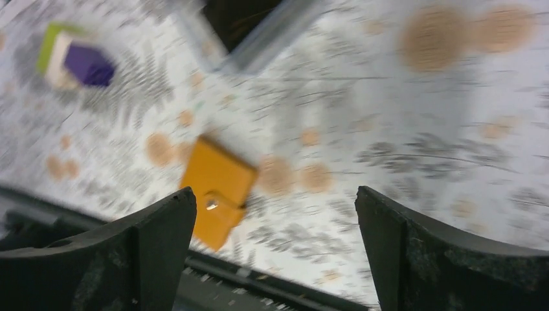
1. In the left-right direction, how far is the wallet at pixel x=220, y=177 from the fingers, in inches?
Around 2.2 in to the left.
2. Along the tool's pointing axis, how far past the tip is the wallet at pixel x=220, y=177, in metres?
That'd be 0.083 m.
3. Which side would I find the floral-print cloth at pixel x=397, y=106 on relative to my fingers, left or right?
Going by the photo, right.
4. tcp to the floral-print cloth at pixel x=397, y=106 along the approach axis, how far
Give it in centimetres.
The floral-print cloth at pixel x=397, y=106: 9.2 cm.
